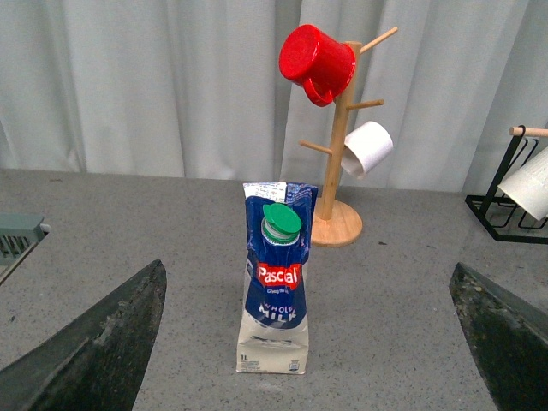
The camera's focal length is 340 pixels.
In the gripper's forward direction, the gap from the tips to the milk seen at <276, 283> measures 125 mm.
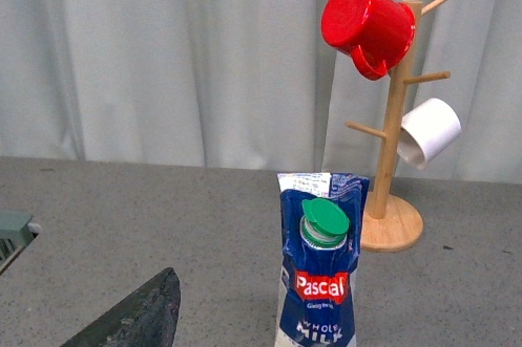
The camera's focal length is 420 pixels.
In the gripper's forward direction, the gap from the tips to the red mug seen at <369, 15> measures 336 mm.
